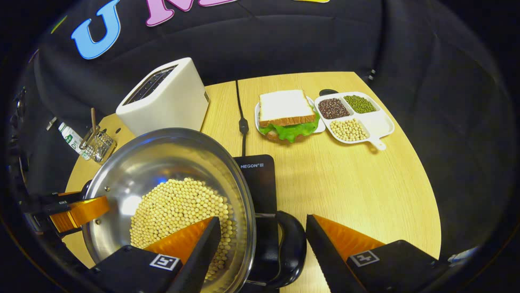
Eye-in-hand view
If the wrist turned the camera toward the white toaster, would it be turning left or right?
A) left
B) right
A
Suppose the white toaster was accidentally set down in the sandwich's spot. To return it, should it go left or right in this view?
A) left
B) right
A
